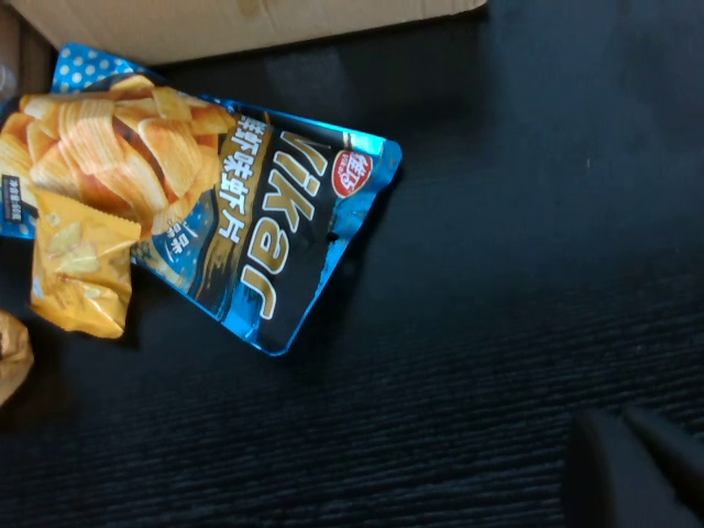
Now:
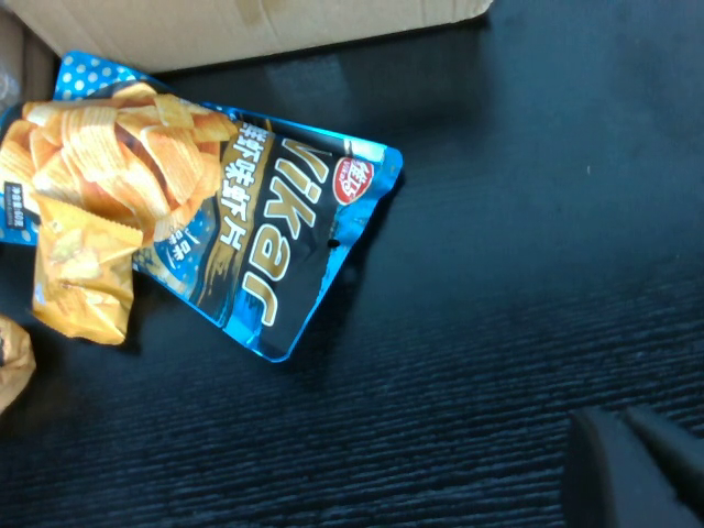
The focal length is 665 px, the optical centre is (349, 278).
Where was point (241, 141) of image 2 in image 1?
[239, 134]
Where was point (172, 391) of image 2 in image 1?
[170, 384]
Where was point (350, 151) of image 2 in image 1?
[349, 144]
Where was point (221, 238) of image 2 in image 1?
[220, 231]
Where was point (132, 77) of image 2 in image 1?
[129, 70]
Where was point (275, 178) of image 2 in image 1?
[274, 171]
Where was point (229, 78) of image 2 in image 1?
[227, 71]
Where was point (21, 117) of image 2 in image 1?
[18, 109]
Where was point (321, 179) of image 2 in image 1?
[320, 172]
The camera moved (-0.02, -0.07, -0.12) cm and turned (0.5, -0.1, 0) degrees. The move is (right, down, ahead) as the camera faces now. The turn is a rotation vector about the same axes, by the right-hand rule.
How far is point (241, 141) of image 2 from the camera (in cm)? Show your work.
In image 1: (239, 134)
Lens distortion: small
Corrected for the turn = (239, 134) rotated by (-0.5, 0.1, 0) degrees = (240, 140)
Shift in x = 240 − 241 = -1 px, too small to triangulate
Estimated depth ≈ 38.8 cm
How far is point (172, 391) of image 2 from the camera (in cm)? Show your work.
In image 1: (170, 384)
Lens distortion: small
Corrected for the turn = (170, 384) rotated by (-0.5, 0.1, 0) degrees = (171, 390)
Shift in x = 171 − 172 = -1 px, too small to triangulate
Estimated depth ≈ 39.4 cm
